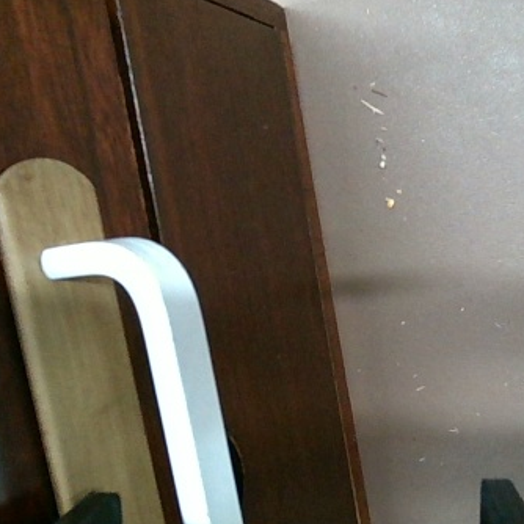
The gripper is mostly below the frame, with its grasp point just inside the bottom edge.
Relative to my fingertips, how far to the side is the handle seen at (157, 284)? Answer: 0.029 m left, approximately.
